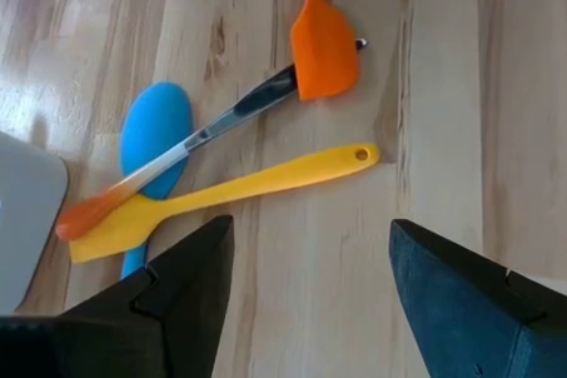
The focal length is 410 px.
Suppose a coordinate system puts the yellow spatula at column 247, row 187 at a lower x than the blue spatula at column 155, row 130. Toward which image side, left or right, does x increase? Left
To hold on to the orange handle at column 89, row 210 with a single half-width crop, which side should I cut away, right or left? Right
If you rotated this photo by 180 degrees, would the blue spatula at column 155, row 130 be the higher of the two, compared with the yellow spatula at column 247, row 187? No
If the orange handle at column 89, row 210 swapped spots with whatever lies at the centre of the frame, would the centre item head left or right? Left
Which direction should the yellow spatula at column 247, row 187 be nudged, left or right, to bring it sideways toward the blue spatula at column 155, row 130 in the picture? Left
